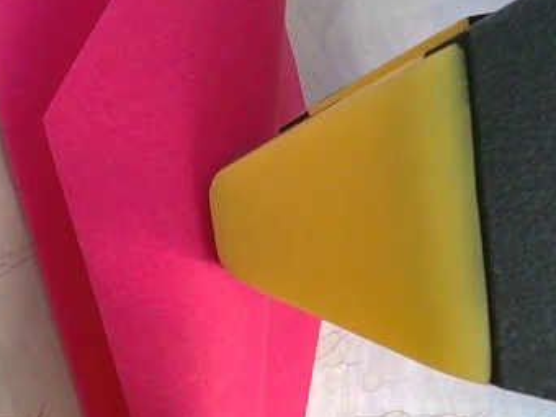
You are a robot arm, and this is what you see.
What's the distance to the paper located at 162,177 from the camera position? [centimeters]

9.4 centimeters

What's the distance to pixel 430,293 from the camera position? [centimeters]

7.0 centimeters

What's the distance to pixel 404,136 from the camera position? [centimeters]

6.9 centimeters

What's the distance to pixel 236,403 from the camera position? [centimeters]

10.1 centimeters

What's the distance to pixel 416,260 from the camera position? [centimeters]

7.0 centimeters

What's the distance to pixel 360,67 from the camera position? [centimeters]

20.4 centimeters

